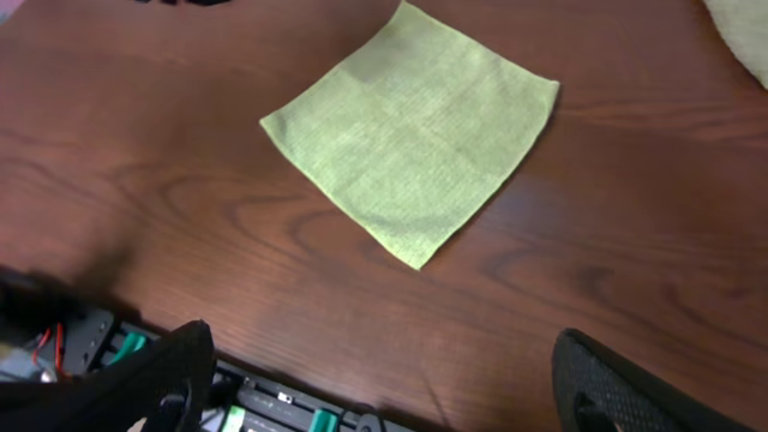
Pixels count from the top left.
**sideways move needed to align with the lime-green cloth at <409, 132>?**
It's 35 mm to the right.

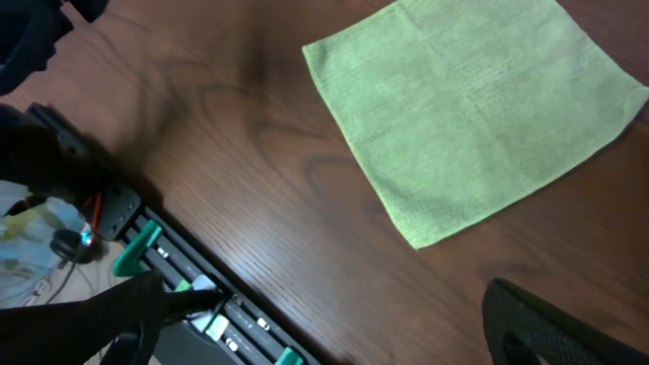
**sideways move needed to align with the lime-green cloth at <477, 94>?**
It's 182 mm to the right.

